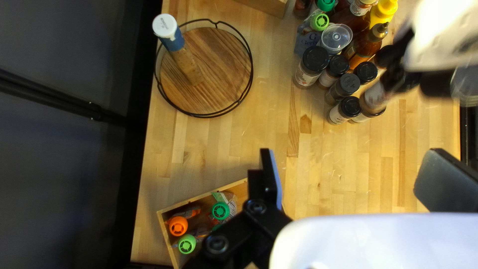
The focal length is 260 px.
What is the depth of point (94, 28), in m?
0.691
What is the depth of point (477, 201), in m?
0.111
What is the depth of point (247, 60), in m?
0.647
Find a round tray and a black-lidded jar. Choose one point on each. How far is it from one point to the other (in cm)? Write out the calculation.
Round tray: at (206, 100), depth: about 64.0 cm
Black-lidded jar: at (346, 86), depth: about 54.0 cm
Offset in the image plane: about 30.0 cm
Depth offset = 64.0 - 54.0 = 10.0 cm
Straight-line distance = sqrt(offset in the image plane^2 + depth offset^2) = sqrt(30.0^2 + 10.0^2) = 31.6 cm
